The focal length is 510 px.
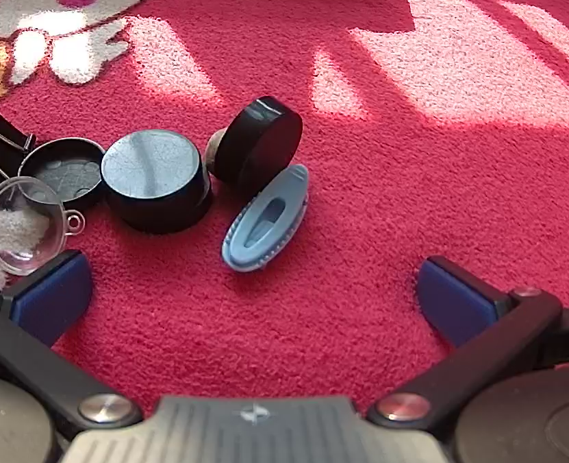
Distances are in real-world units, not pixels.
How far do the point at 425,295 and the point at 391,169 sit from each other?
0.059 m

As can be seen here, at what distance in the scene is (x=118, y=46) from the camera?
21.8cm

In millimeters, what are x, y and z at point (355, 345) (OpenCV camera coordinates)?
(20, 33, 145)

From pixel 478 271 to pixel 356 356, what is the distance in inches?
1.99

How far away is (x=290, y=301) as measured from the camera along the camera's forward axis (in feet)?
0.499

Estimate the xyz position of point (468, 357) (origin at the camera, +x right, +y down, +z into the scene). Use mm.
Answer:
(28, 20, 74)

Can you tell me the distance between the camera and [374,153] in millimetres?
190

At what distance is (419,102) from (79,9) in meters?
0.177

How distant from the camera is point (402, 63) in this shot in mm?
225

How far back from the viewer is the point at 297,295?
0.502 ft

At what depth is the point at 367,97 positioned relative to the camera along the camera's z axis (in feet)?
0.689

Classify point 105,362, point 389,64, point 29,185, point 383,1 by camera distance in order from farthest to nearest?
1. point 383,1
2. point 389,64
3. point 29,185
4. point 105,362

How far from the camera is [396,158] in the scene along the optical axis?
18.9 cm

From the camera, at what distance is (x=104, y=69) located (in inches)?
8.18

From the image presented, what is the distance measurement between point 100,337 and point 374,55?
17.2 cm

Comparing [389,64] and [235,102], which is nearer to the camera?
[235,102]

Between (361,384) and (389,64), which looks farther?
(389,64)

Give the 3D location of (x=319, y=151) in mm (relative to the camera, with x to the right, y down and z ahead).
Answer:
(13, -30, 190)

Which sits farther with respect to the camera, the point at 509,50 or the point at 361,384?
the point at 509,50

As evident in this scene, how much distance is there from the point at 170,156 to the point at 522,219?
0.415ft

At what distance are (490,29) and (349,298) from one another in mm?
183

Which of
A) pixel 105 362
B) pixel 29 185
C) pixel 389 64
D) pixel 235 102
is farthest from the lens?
pixel 389 64

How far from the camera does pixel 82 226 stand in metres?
0.160
